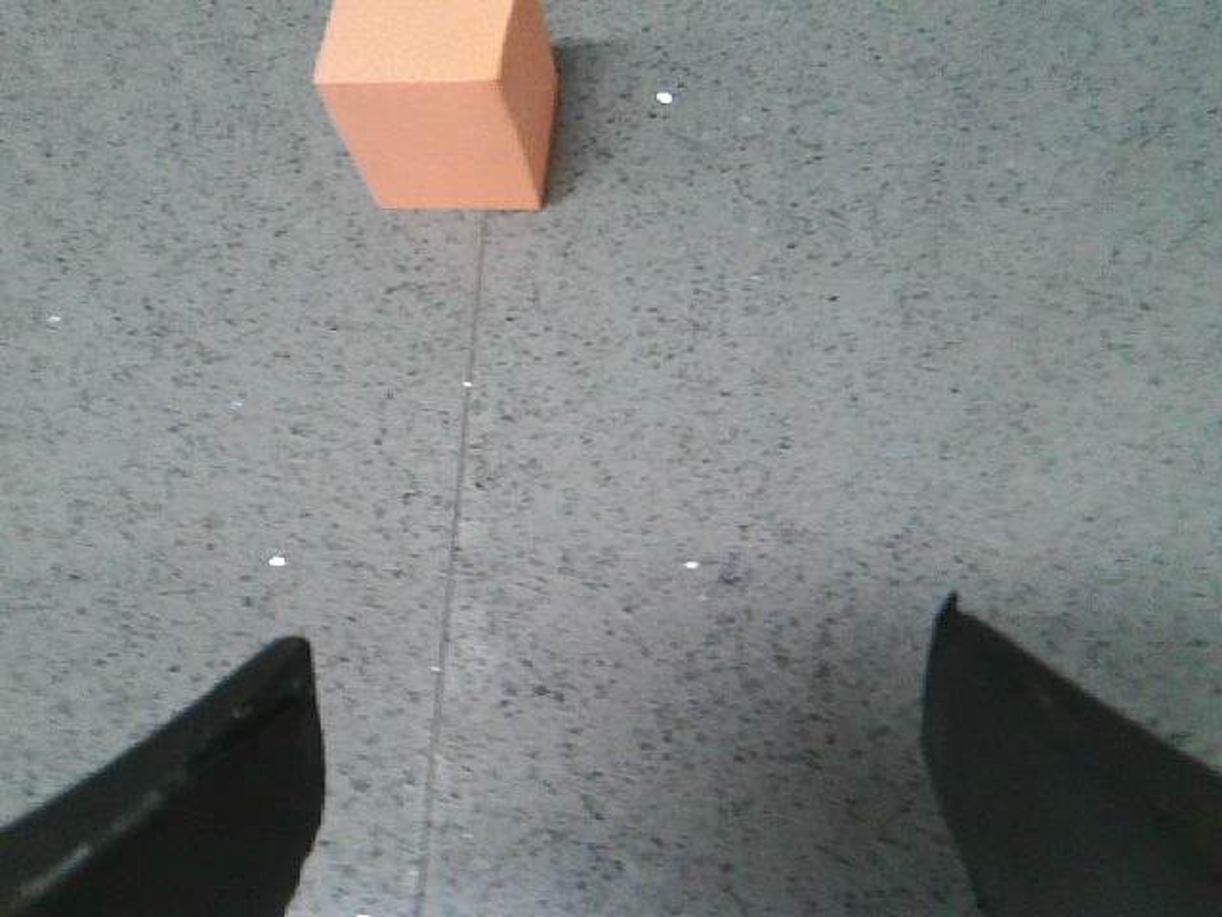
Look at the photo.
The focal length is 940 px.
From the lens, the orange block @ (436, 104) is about 293 millimetres away.
